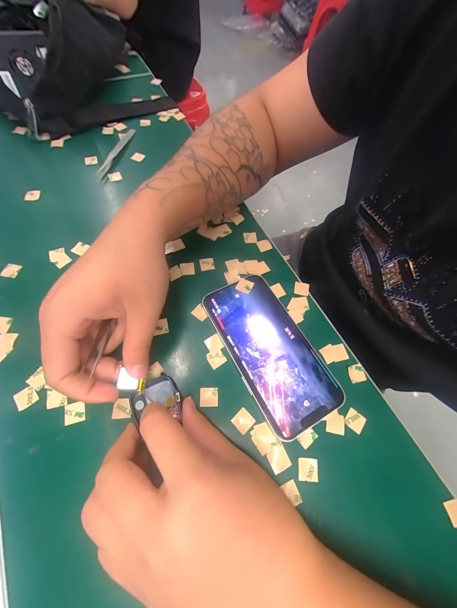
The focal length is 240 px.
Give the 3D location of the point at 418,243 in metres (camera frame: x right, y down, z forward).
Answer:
(0.153, -0.049, 0.191)

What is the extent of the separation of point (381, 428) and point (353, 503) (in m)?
0.062

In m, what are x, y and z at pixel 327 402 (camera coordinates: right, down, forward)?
(0.082, 0.082, 0.197)

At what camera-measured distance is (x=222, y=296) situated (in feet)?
0.774

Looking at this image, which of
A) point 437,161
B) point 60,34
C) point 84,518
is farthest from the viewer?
point 60,34

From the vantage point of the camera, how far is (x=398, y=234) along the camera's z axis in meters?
0.215

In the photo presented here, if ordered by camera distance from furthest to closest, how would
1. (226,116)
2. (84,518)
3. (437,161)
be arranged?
(226,116) → (437,161) → (84,518)

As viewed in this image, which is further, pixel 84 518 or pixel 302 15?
pixel 302 15

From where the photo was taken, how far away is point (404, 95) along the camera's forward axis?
7.30 inches

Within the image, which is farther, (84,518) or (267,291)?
(267,291)

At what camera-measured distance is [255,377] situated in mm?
203

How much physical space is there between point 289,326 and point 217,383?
0.281 feet

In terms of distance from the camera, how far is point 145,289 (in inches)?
6.60

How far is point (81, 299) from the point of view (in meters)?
0.148

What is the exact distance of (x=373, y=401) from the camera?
0.686 ft

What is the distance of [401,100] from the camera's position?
7.43 inches

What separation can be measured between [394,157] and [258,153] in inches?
5.15

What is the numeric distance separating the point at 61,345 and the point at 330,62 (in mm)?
320

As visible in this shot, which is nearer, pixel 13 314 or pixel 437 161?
pixel 437 161

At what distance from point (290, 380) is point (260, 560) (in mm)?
113

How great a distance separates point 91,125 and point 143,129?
0.248 feet

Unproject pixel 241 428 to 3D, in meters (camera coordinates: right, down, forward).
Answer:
(0.010, 0.101, 0.192)

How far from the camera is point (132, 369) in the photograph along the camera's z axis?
0.177 meters
